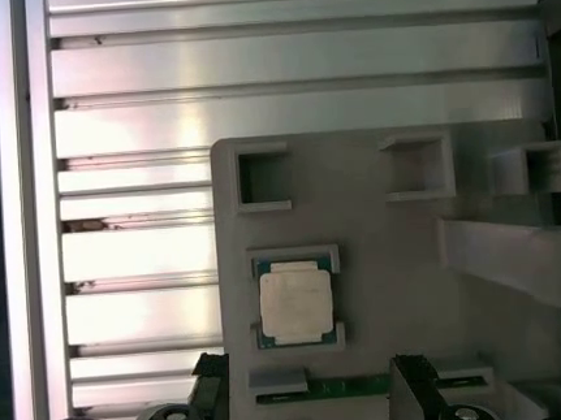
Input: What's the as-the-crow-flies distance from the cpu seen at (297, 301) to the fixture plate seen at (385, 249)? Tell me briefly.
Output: Around 66mm, point to point.
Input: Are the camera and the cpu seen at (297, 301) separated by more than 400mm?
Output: no
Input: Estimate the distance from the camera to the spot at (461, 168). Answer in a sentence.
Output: I'd say 329mm.
